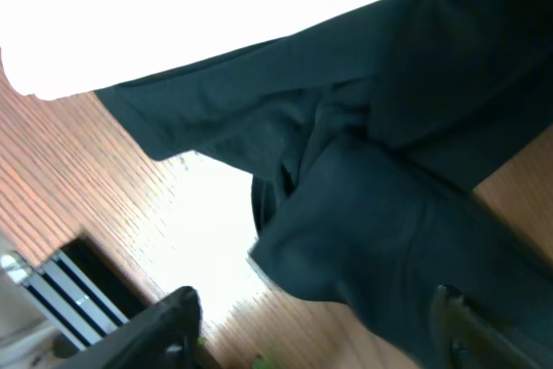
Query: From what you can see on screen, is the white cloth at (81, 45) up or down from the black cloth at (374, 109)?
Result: up
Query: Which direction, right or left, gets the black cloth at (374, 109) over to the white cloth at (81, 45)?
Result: left
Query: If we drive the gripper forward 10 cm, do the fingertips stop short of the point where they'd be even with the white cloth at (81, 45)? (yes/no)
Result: yes
